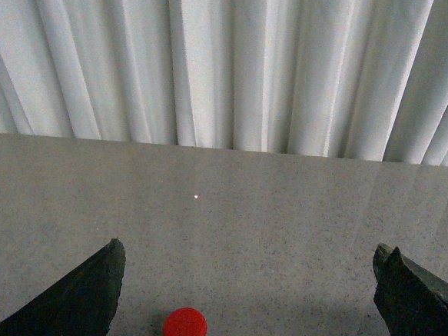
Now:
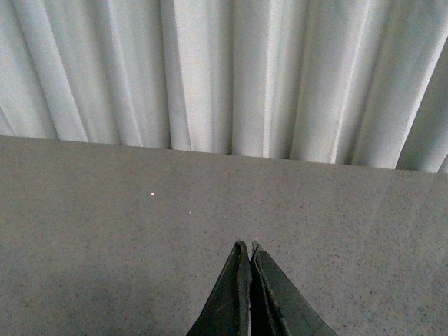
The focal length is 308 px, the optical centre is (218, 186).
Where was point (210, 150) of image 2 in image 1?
[213, 145]
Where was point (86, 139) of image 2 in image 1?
[99, 137]
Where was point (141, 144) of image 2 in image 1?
[150, 140]
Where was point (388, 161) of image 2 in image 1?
[376, 154]
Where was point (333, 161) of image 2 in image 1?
[325, 155]
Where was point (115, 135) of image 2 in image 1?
[126, 133]
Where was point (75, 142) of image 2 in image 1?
[89, 140]
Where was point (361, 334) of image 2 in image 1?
[346, 289]
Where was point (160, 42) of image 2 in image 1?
[169, 47]
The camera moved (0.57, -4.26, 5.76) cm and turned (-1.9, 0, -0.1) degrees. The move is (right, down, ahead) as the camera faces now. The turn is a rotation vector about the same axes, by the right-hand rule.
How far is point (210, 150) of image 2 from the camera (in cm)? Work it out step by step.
In image 1: (213, 145)
Lens distortion: small
Corrected for the turn = (213, 145) rotated by (1.9, 0, 0.1) degrees = (213, 135)
Parallax in y = 135 - 150 = -15 px
Pixels from centre = 135 - 186 = -51 px
Depth = (focal length × move down - pixels from centre × move ahead) / parallax = (308 × (-4.26) - (-51) × 5.76) / (-15) = (-1312.08 - (-293.76)) / (-15) = -1018.32 / (-15) = 67.9 cm
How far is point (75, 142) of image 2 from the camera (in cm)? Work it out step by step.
In image 1: (89, 140)
Lens distortion: small
Corrected for the turn = (89, 140) rotated by (1.9, 0, 0.1) degrees = (88, 129)
Parallax in x = 88 - 75 = 13 px
Pixels from centre = 88 - 218 = -130 px
Depth = (focal length × move right - pixels from centre × move ahead) / parallax = (308 × 0.57 - (-130) × 5.76) / 13 = (175.56 - (-748.8)) / 13 = 924.36 / 13 = 71.1 cm
